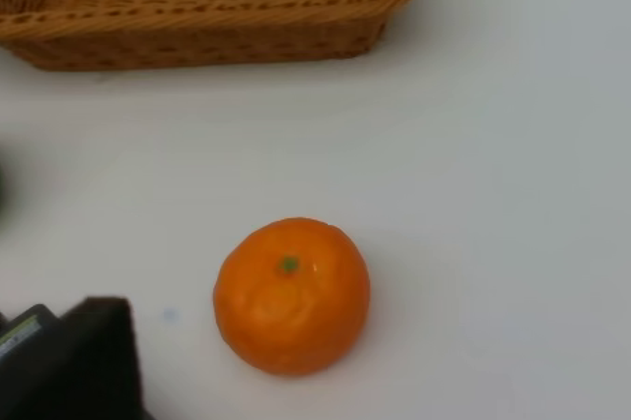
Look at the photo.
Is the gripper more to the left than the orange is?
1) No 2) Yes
1
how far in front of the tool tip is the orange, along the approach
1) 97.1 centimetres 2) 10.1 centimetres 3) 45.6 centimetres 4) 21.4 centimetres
4
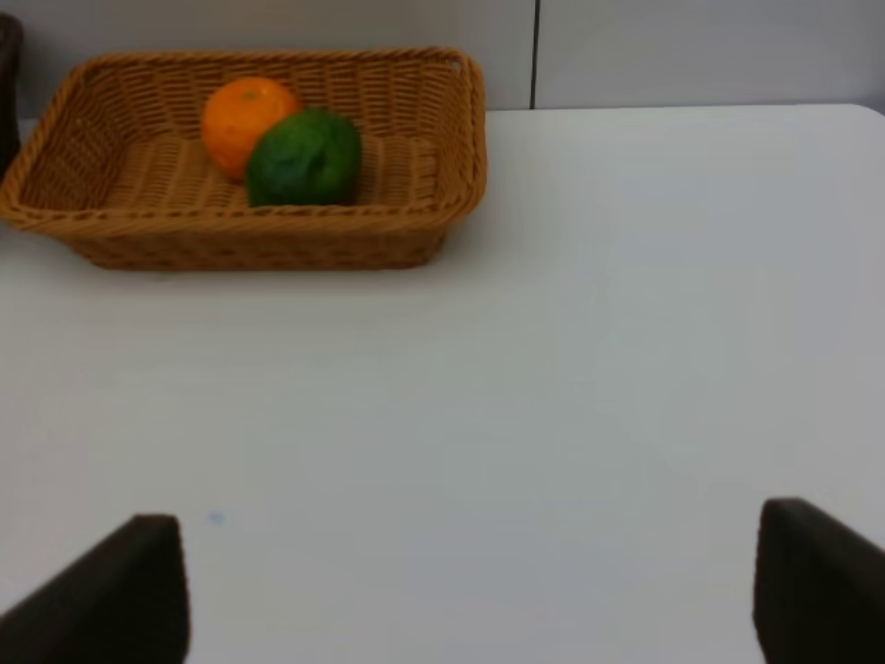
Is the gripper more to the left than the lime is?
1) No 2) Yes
1
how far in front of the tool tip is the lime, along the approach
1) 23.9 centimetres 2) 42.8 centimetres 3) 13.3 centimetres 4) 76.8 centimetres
2
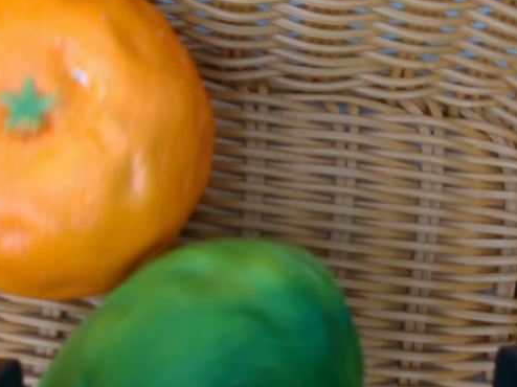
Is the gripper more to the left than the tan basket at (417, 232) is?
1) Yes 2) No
1
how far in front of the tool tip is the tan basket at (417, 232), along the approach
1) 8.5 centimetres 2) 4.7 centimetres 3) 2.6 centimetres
1
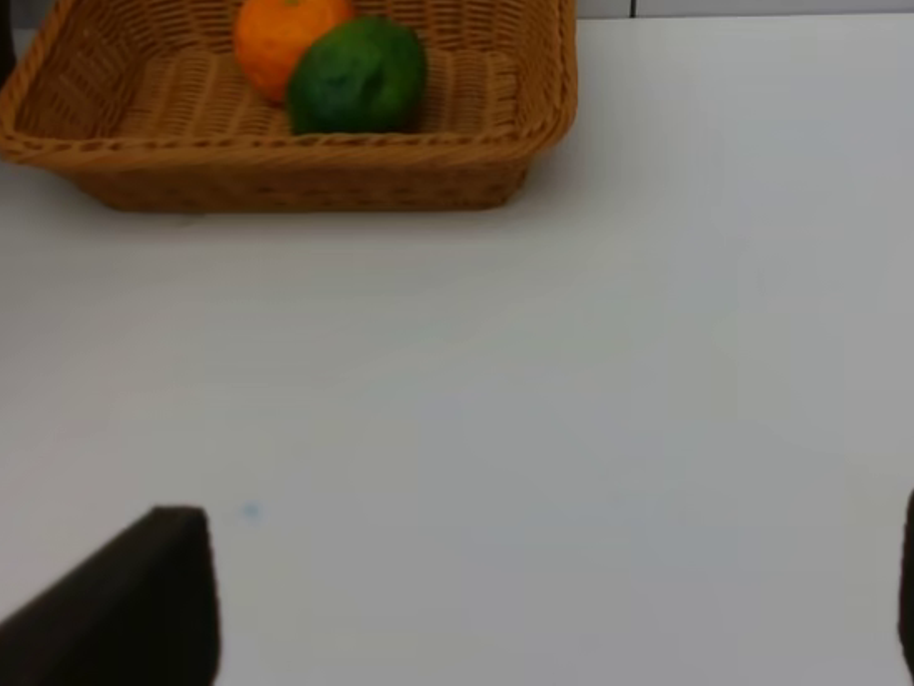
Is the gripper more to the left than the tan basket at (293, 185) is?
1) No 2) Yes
1
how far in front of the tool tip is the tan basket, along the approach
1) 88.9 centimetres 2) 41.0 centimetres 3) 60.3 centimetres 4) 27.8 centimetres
2
